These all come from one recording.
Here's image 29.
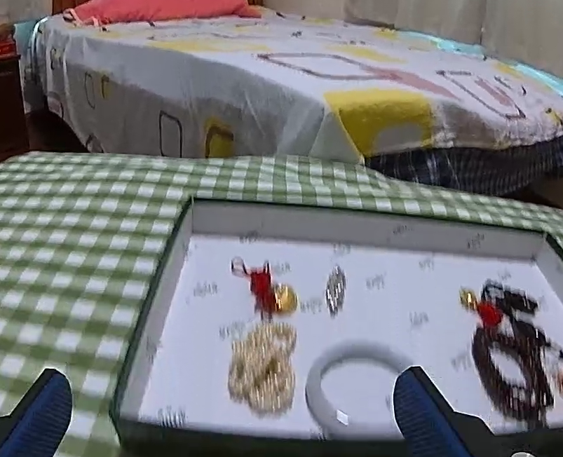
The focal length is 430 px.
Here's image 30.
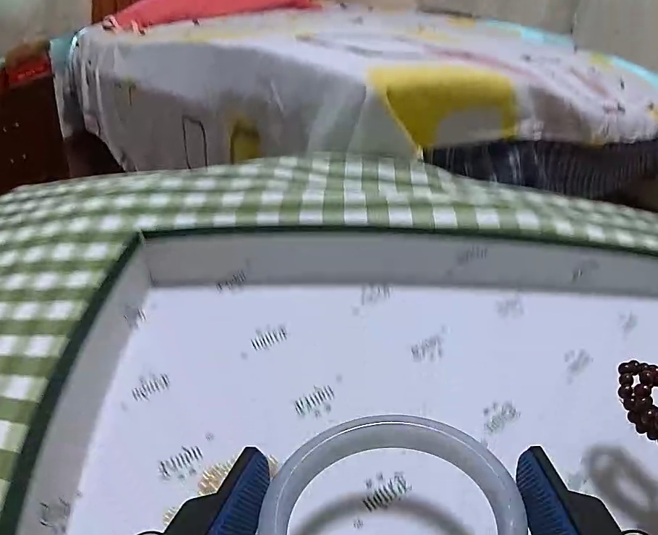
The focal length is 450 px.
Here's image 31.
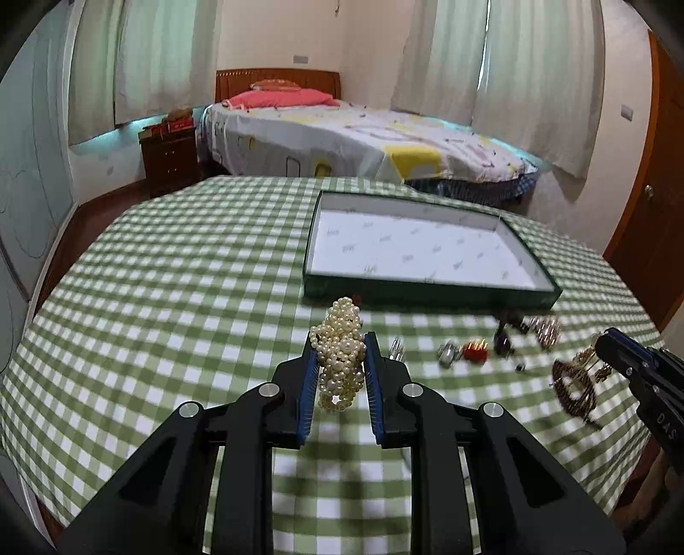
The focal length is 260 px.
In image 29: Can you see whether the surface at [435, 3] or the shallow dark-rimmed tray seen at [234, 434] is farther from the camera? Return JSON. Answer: {"result": "surface at [435, 3]"}
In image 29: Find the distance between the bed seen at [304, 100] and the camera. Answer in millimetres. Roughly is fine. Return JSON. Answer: {"result_mm": 546}
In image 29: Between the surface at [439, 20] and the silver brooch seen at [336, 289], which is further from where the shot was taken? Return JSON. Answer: {"result": "surface at [439, 20]"}
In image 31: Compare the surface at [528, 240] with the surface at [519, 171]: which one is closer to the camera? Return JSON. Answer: {"result": "surface at [528, 240]"}
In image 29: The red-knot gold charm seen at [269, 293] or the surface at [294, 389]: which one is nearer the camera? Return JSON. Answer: {"result": "surface at [294, 389]"}
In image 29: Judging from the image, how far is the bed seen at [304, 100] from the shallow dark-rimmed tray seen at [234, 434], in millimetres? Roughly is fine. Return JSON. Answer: {"result_mm": 462}
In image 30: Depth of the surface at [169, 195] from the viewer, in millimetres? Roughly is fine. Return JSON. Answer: {"result_mm": 318}
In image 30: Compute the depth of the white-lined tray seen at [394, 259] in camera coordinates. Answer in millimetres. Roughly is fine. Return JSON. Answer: {"result_mm": 226}
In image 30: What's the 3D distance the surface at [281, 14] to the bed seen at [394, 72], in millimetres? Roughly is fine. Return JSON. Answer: {"result_mm": 1337}
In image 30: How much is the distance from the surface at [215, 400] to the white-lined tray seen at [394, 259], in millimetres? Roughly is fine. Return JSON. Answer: {"result_mm": 113}
